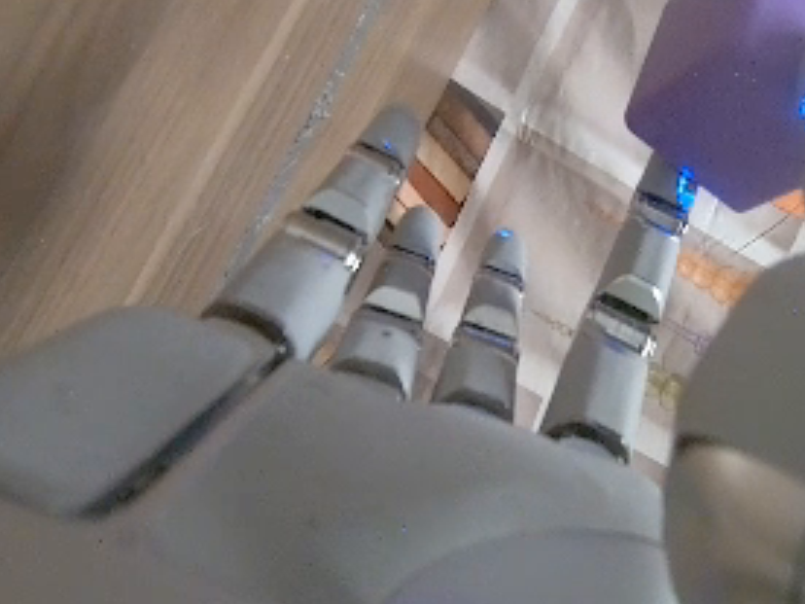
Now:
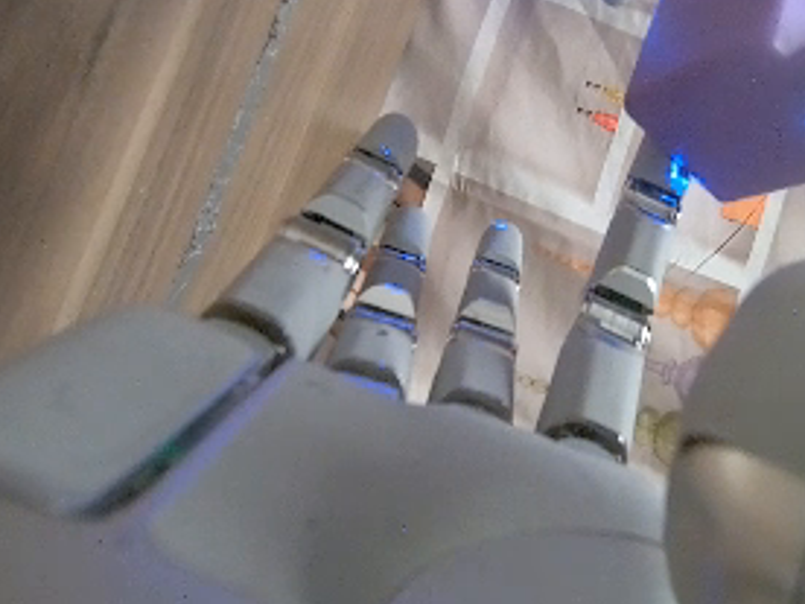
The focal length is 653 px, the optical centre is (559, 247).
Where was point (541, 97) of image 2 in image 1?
[611, 65]
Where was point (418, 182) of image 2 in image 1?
[488, 128]
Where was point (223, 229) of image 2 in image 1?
[331, 120]
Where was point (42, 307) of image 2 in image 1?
[203, 135]
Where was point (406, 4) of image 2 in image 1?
out of view
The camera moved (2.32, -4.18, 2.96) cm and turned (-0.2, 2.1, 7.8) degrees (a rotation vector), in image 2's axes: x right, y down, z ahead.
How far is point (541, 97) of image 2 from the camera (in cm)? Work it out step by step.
Match in image 1: (611, 65)
Lens distortion: small, but non-square pixels can throw off triangulation
Depth by eye ≈ 60.6 cm
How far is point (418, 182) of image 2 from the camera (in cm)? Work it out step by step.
Match in image 1: (488, 128)
Lens distortion: small, but non-square pixels can throw off triangulation
Depth by eye ≈ 59.1 cm
